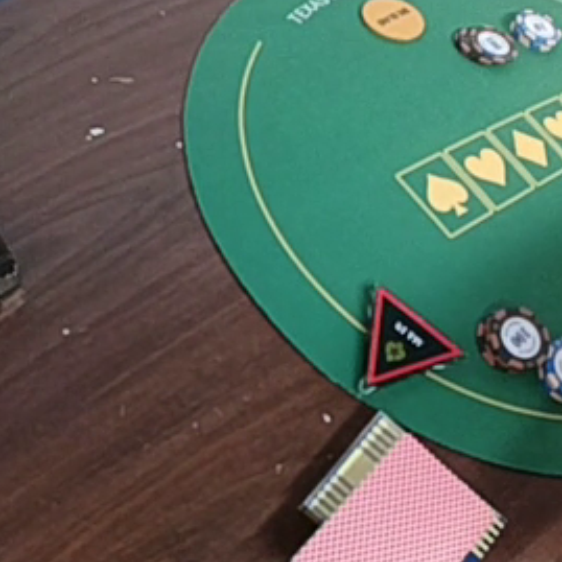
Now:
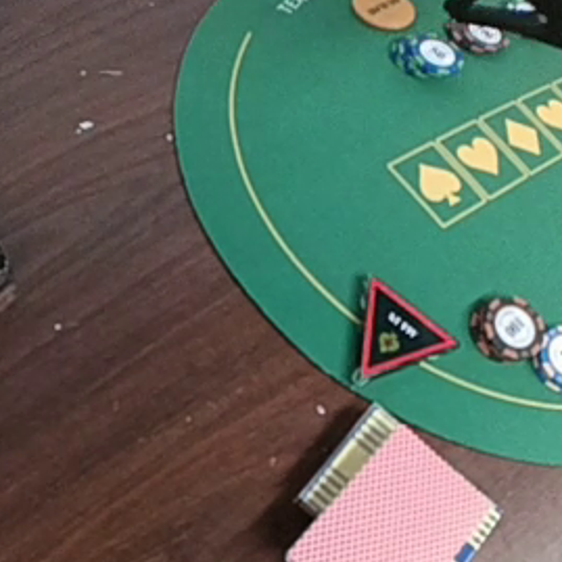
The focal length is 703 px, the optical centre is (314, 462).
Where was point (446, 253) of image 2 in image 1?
[453, 264]
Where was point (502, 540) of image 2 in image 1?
[506, 549]
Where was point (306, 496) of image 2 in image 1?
[311, 503]
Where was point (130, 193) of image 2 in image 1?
[140, 199]
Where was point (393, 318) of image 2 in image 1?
[400, 327]
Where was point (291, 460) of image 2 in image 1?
[297, 467]
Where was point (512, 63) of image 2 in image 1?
[520, 75]
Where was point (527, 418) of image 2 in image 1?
[532, 429]
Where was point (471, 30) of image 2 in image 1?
[479, 41]
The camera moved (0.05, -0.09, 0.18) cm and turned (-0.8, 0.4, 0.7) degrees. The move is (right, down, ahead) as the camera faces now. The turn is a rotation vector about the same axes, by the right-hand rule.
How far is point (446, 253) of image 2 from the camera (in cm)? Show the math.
Same point in image 1: (453, 264)
Lens distortion: too large to triangulate
Estimated depth: about 41.7 cm
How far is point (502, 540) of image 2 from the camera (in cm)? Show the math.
Same point in image 1: (506, 549)
Lens distortion: small
With the camera's turn undone = (506, 549) rotated by (0.8, -0.4, -0.7) degrees = (501, 537)
Disparity in y = 537 - 540 = -3 px, too small to triangulate
Estimated depth: about 38.5 cm
